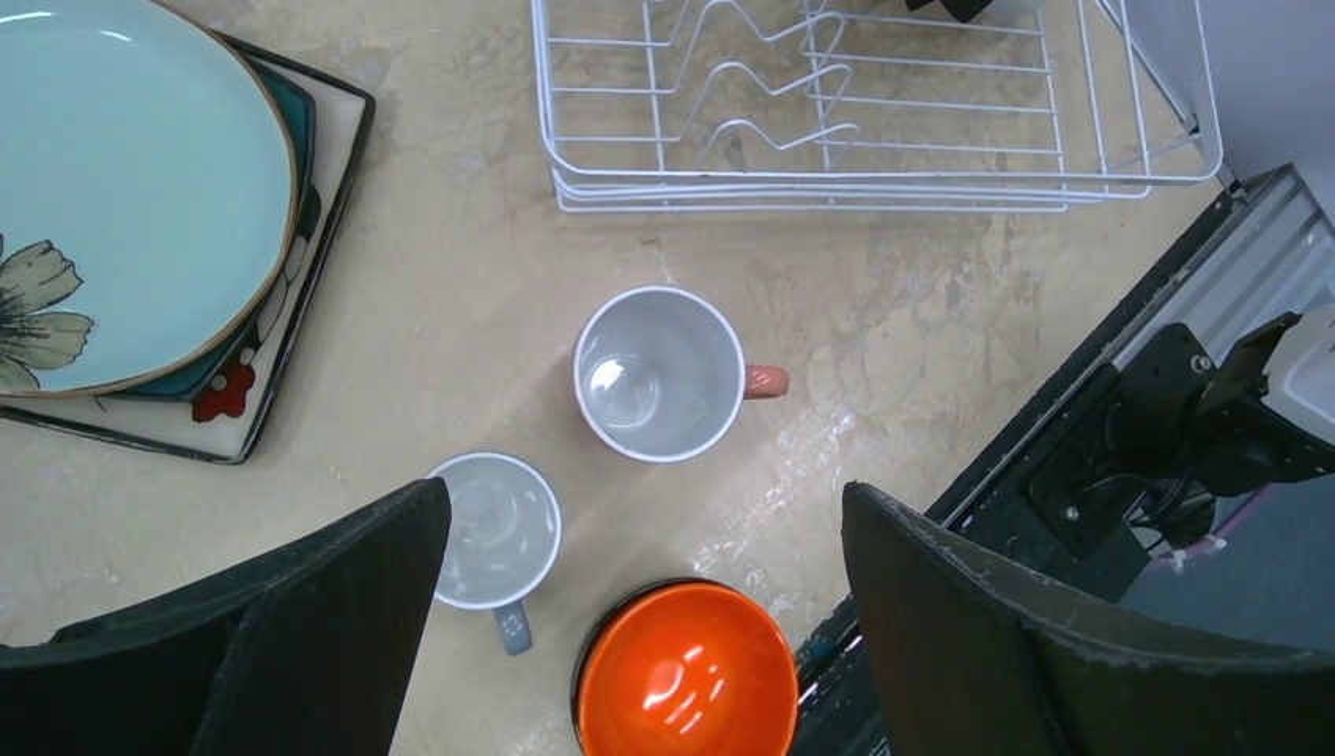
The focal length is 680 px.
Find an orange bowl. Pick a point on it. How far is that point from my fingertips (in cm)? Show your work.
Where the fingertips would meet: at (642, 493), depth ≈ 14.8 cm
Orange bowl: at (688, 673), depth ≈ 35.7 cm
Forward = object depth - fingertip depth = 35.7 - 14.8 = 20.9 cm
Right of the fingertips ≈ 1.4 cm
Down from the fingertips ≈ 13.0 cm
Straight-line distance = √(forward² + right² + down²) = √(20.9² + 1.4² + 13.0²) = 24.7 cm
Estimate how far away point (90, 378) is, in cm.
30.2
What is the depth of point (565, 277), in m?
0.409
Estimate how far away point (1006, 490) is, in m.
0.471
